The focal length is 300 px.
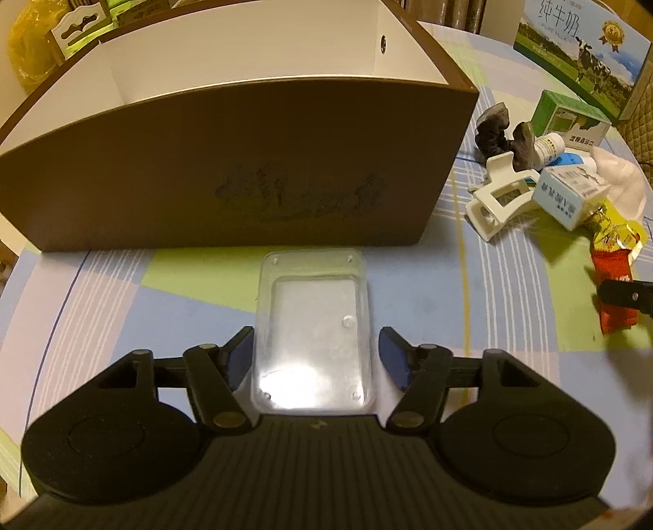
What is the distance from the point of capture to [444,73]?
0.393 feet

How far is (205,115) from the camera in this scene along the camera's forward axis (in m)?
0.108

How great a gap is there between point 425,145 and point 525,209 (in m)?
0.133

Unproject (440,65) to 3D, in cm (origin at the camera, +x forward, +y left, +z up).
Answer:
(12.4, -6.2, 9.9)

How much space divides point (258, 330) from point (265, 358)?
0.056ft

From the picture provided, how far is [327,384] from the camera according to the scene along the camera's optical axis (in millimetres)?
148

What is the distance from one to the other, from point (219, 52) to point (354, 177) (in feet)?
0.903

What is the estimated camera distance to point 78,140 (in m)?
0.108

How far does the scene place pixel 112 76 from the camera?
27.2 centimetres

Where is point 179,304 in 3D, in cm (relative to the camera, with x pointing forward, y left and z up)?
(17.9, 8.9, -2.9)

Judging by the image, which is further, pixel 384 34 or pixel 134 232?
pixel 384 34

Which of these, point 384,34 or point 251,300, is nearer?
point 251,300

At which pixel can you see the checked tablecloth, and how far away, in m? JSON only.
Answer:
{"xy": [143, 294], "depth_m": 0.183}

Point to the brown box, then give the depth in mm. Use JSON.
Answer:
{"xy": [245, 163], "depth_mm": 134}

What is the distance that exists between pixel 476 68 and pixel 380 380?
45.4cm

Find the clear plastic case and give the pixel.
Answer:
[313, 326]

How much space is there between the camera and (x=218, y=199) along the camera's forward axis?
0.156 meters

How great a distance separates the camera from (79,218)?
163 mm

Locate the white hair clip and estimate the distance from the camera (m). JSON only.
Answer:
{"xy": [500, 196], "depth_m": 0.194}

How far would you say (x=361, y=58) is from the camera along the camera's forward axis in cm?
29.2

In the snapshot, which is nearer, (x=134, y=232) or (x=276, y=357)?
(x=276, y=357)
